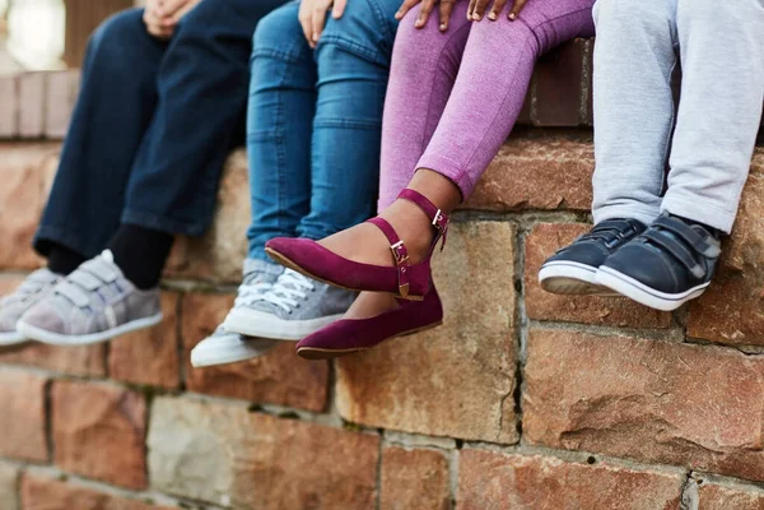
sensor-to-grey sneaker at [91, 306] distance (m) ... 2.00
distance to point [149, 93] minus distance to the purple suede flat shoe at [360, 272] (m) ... 0.57
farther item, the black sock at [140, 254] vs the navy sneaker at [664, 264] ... black sock
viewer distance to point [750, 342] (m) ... 1.70
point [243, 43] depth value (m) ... 2.13
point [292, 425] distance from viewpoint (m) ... 2.10
